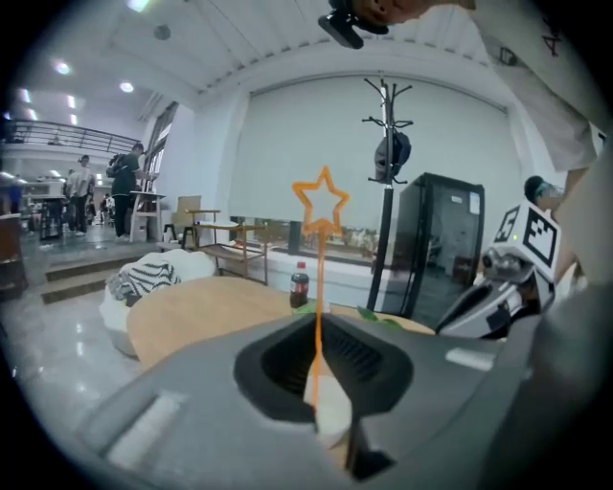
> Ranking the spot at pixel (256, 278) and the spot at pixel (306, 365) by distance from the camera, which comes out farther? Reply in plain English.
Of the two, the spot at pixel (256, 278) and the spot at pixel (306, 365), the farther is the spot at pixel (256, 278).
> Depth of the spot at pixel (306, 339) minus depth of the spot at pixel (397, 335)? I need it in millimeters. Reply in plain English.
Behind the spot at pixel (397, 335), at a greater camera distance, sits the spot at pixel (306, 339), by 22 millimetres.
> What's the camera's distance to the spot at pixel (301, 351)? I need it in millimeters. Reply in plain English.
The camera sees the spot at pixel (301, 351) at a depth of 80 millimetres.
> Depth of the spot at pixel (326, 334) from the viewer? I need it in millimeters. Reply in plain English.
The spot at pixel (326, 334) sits 96 millimetres from the camera.
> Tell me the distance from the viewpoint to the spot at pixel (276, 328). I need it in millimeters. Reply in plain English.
The camera's distance to the spot at pixel (276, 328) comes out to 80 millimetres.
